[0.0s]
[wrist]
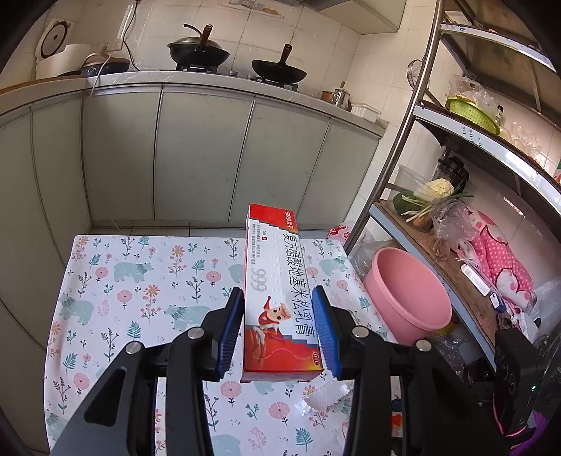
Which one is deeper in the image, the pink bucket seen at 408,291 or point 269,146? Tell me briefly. Looks like point 269,146.
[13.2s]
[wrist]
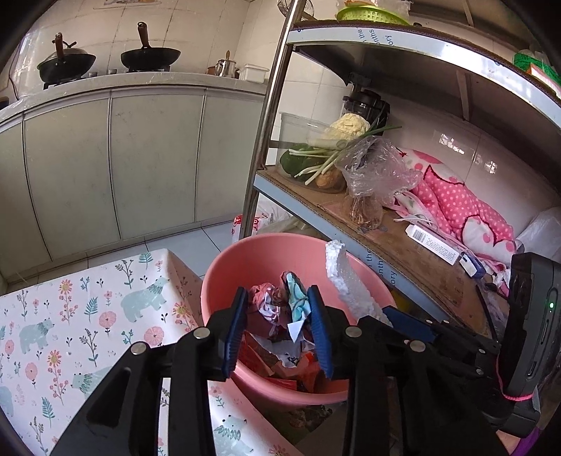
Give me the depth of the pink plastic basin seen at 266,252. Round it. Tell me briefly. It's roughly 29 cm from the lens.
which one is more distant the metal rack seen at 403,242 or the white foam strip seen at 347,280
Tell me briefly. the metal rack
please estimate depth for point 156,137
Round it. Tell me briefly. It's 69 cm away.
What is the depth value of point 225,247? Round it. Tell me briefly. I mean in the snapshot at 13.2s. Looks like 107 cm.
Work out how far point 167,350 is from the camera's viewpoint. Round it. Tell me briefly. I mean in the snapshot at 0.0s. I'd say 7 cm.
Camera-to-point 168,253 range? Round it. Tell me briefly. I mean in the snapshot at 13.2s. That's 26 cm.
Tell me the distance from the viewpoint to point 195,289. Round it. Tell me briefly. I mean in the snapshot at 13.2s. Roughly 31 cm from the viewpoint.
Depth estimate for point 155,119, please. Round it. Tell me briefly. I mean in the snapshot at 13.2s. Approximately 64 cm.
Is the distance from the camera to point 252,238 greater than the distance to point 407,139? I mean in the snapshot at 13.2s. no
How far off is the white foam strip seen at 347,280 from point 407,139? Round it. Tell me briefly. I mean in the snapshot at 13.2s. 63 cm or so.
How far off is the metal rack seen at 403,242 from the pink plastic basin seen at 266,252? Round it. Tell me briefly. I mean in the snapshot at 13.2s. Roughly 26 cm.
